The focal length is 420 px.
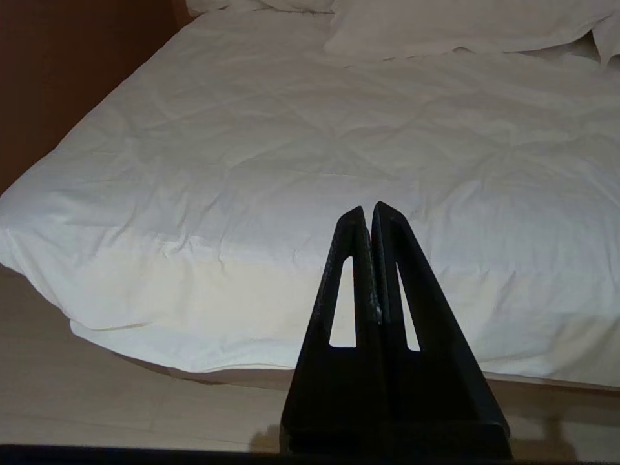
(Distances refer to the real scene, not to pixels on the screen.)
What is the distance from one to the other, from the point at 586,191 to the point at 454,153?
0.20 metres

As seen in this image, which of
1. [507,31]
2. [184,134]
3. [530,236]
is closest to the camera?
[530,236]

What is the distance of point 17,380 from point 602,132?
1371 mm

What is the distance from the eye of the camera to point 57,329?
1.14 meters

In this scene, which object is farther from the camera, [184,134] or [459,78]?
[459,78]

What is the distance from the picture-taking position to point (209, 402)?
97.6 cm

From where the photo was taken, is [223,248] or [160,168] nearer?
[223,248]

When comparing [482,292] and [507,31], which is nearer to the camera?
[482,292]

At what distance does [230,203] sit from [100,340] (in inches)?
13.99

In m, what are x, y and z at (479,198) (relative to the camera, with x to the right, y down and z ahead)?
(0.239, -0.048, 0.590)

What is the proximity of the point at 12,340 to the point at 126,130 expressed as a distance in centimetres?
74.6

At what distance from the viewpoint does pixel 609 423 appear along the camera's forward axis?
0.86 meters

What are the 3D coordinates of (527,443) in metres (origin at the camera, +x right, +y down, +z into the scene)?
(0.456, 0.443, 0.857)

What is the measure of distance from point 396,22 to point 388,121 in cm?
35.1

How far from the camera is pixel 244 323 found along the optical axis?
65.8 cm

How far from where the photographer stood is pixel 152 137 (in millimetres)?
738

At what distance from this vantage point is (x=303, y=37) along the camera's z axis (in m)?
1.08

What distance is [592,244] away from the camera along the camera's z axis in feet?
1.75

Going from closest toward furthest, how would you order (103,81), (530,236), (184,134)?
(530,236) → (184,134) → (103,81)

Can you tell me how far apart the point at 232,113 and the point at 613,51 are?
0.78 metres

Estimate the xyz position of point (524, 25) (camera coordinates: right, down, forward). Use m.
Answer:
(0.486, -0.470, 0.941)

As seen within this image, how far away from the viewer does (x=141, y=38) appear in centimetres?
194.6

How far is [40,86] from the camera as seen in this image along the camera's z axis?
155.8cm
